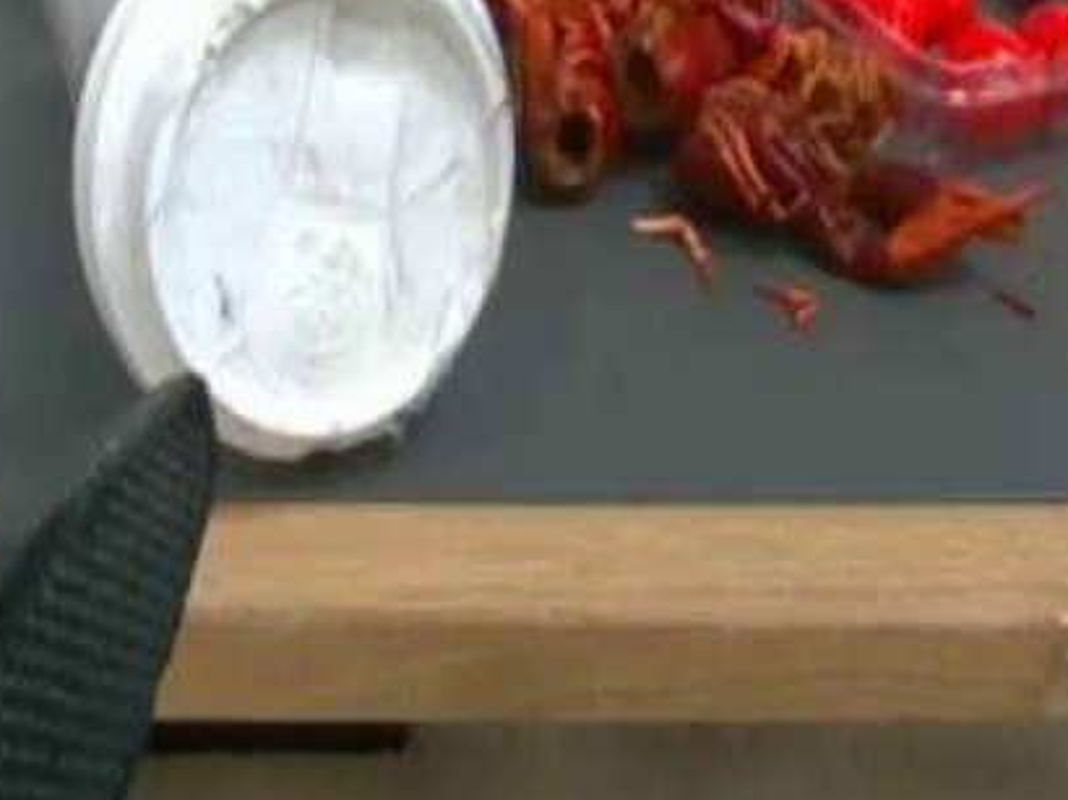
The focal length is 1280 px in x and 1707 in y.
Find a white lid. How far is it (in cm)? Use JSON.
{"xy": [293, 147], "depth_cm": 27.1}
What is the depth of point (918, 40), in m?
0.415
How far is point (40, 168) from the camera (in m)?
0.360
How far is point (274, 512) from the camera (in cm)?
27.3
